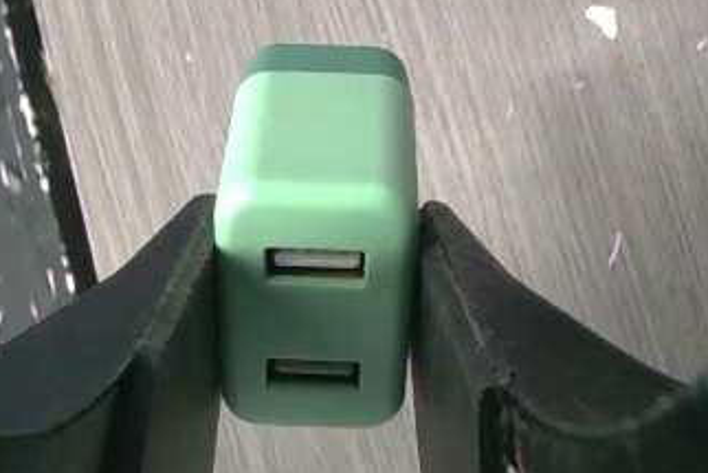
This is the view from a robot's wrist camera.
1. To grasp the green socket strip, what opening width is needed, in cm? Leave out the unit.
2.4
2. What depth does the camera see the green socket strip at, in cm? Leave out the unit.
11.6
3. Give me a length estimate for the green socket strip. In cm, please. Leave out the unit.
5.4
